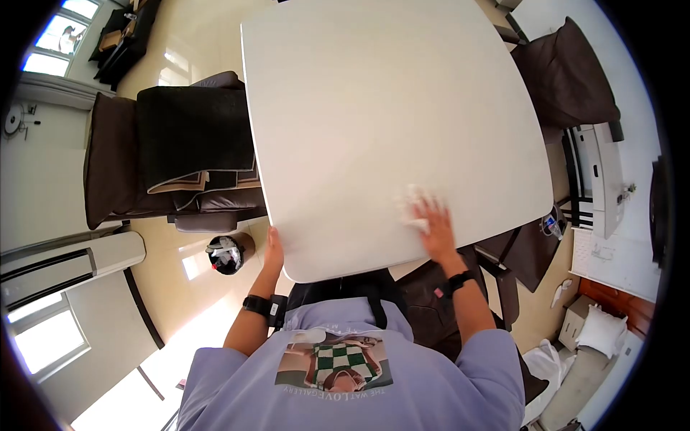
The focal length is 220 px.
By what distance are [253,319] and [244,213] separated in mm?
580

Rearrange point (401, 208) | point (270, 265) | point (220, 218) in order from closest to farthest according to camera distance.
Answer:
point (270, 265) < point (401, 208) < point (220, 218)

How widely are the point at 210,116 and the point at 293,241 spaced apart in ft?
1.920

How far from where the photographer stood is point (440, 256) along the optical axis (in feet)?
1.602

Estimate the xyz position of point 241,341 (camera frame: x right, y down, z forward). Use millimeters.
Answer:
(-172, 249, 347)

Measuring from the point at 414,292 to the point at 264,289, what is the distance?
2.325 feet

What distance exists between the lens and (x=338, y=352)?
0.236 meters

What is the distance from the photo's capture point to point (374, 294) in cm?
47.9

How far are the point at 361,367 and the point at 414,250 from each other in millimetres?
428

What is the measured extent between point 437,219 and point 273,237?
41.1 centimetres

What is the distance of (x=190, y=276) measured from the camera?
386.5 centimetres

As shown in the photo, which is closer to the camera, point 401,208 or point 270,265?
point 270,265

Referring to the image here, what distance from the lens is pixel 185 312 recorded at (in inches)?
74.53

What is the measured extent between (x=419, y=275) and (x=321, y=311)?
61.9 cm

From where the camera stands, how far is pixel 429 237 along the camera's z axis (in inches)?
20.25

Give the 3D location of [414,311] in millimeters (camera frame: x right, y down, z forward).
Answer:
(363, 428, 835)

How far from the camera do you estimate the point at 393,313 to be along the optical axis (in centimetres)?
44.6

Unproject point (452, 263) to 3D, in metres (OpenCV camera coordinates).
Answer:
(0.292, 0.122, 0.462)

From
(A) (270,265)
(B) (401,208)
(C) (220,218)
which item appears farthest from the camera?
(C) (220,218)

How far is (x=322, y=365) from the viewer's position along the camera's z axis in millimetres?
214

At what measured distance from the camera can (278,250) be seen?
480 millimetres
